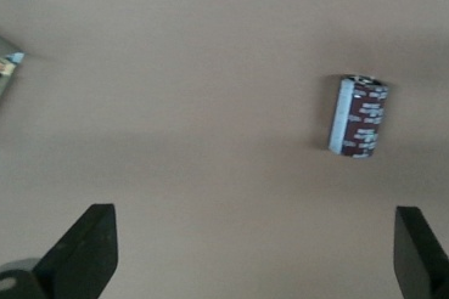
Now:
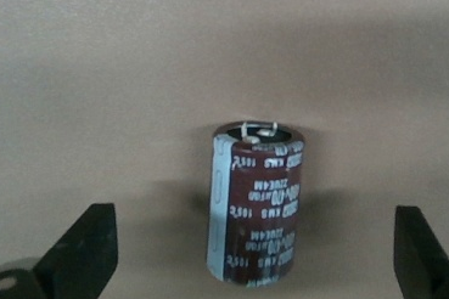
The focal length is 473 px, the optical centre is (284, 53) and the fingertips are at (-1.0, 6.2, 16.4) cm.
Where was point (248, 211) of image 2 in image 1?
[358, 118]
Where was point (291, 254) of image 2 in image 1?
[375, 145]
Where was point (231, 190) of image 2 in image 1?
[351, 106]
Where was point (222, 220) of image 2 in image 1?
[343, 121]
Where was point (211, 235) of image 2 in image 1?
[334, 130]
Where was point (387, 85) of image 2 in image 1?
[441, 72]
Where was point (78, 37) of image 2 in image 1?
[265, 20]
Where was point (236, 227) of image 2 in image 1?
[351, 126]
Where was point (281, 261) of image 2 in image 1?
[370, 147]
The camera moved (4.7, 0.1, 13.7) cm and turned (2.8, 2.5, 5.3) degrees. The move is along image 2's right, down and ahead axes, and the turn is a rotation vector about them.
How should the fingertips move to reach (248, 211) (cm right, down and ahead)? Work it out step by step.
In image 1: (358, 118)
Lens distortion: small
Without the rotation = (358, 118) rotated by (-2.8, -2.5, -5.3) degrees = (344, 135)
Parallax in x = 344 − 248 = 96 px
Pixels from centre = 344 − 284 = 60 px
Depth = (focal length × move right − pixels from centre × move ahead) ÷ parallax = (473 × 4.7 − 60 × 13.7) ÷ 96 = (2223.1 − 822) ÷ 96 = 1401.1 ÷ 96 = 14.6 cm
Right of the camera = (x − centre x) × depth ÷ focal length = (248 − 284) × 14.6 ÷ 473 = -1.1 cm
Down from the camera = (y − centre y) × depth ÷ focal length = (211 − 53) × 14.6 ÷ 473 = 4.9 cm
From the fingertips = (right, down, depth) − fingertips = (-1.1, 4.9, 14.6) − (-1.0, 6.2, 16.4) = (-0.1, -1.3, -1.8) cm
Between the fingers? maybe
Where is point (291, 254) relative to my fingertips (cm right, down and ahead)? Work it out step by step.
In image 1: (375, 145)
Lens distortion: small
Without the rotation = (375, 145) rotated by (-2.8, -2.5, -5.3) degrees = (364, 160)
Parallax in y = 160 − 254 = -94 px
Pixels from centre = 160 − 53 = 107 px
Depth = (focal length × move down − pixels from centre × move ahead) ÷ parallax = (473 × 0.1 − 107 × 13.7) ÷ (-94) = (47.3 − 1465.9) ÷ (-94) = -1418.6 ÷ (-94) = 15.1 cm
Right of the camera = (x − centre x) × depth ÷ focal length = (291 − 284) × 15.1 ÷ 473 = 0.2 cm
Down from the camera = (y − centre y) × depth ÷ focal length = (254 − 53) × 15.1 ÷ 473 = 6.4 cm
From the fingertips = (right, down, depth) − fingertips = (0.2, 6.4, 15.1) − (-1.0, 6.2, 16.4) = (1.2, 0.2, -1.3) cm
Between the fingers? yes
